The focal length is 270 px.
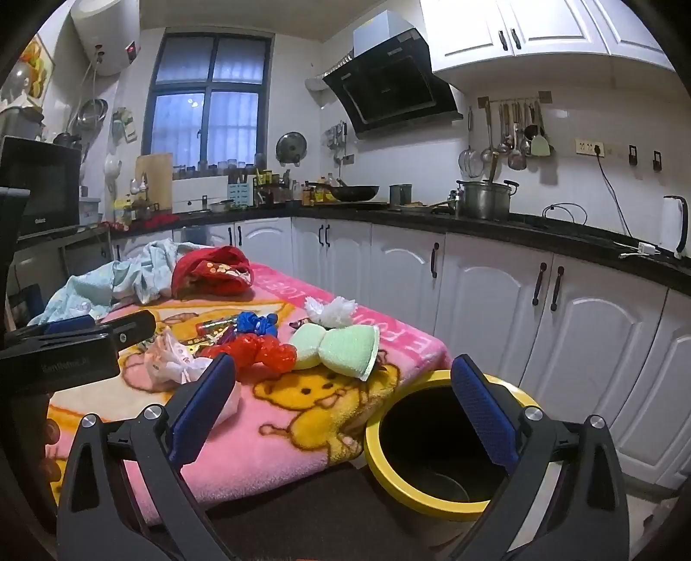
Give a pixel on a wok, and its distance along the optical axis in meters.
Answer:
(353, 192), 1.537 meters

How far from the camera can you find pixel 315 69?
6.839 ft

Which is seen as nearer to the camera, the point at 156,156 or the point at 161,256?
the point at 161,256

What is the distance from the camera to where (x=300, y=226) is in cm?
174.1

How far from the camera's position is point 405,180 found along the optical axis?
1615mm

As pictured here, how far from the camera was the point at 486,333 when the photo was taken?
2.564ft

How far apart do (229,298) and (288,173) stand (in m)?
1.94

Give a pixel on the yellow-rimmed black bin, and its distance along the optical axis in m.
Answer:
(436, 444), 0.427 m

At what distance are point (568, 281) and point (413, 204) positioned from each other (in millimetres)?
719

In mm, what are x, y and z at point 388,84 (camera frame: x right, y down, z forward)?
(282, -1223, 1280)

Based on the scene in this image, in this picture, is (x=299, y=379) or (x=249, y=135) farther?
(x=249, y=135)

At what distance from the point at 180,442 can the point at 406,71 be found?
5.549 ft

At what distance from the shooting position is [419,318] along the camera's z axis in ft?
3.39

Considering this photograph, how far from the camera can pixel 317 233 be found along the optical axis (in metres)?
1.58

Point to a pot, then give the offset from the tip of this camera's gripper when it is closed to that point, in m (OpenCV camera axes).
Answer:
(486, 198), offset (0.612, -0.401, 0.848)

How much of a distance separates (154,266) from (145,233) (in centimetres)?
98.1

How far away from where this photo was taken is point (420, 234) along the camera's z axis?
954 millimetres

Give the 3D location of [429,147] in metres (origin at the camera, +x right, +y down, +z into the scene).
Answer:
(0.526, -0.832, 1.412)

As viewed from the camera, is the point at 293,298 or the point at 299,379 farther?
the point at 293,298

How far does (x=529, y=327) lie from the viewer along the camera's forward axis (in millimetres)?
649
